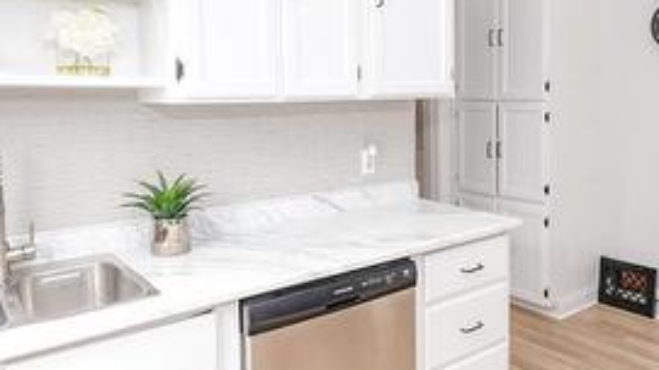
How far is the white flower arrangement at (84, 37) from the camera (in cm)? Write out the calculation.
Endpoints: (49, 39), (118, 39)
Physical size ≈ 20.0 cm
Size in the image = 118 − 49 = 69 px
Focal length ≈ 550 px
Depth = focal length × physical size / size in the image = 550 × 20.0 / 69 = 159.4 cm
